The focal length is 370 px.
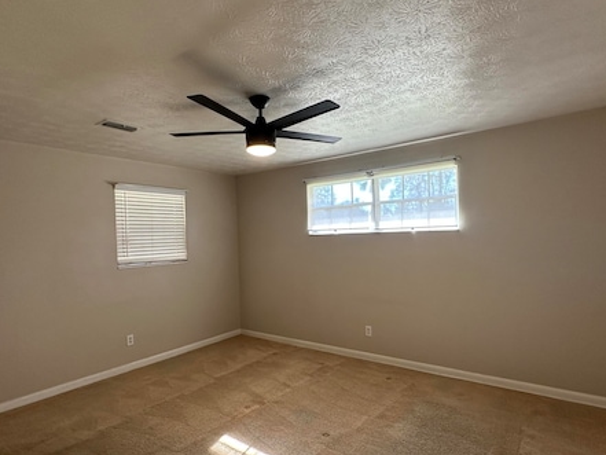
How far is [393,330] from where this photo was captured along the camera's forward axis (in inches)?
163

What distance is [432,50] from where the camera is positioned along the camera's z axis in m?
2.02

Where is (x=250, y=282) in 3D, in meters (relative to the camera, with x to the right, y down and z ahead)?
(-0.79, 0.85, 5.56)

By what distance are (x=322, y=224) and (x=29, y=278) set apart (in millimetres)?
3195

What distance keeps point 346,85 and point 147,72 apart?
4.03 feet

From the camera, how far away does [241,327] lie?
5.69 metres

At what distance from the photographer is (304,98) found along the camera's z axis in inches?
104

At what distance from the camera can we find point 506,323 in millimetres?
3450

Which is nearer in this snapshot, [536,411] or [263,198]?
[536,411]

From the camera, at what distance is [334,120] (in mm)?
3164

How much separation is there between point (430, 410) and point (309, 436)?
42.8 inches

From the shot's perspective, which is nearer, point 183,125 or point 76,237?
point 183,125

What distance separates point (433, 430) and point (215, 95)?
9.58ft

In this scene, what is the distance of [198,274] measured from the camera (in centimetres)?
510

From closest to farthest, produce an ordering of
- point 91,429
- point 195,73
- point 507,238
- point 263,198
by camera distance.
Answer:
point 195,73 < point 91,429 < point 507,238 < point 263,198

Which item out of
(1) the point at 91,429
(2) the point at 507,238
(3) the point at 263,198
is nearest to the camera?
(1) the point at 91,429

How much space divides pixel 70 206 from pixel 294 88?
2860 millimetres

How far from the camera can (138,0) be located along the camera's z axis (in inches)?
60.6

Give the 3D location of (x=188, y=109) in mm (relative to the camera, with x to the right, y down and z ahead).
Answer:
(-857, -882, 2803)

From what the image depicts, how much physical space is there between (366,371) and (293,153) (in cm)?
259

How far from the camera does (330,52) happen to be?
6.60 feet

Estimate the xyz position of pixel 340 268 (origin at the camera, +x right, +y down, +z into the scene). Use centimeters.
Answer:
(47, 53, 461)

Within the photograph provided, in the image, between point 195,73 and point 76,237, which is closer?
point 195,73
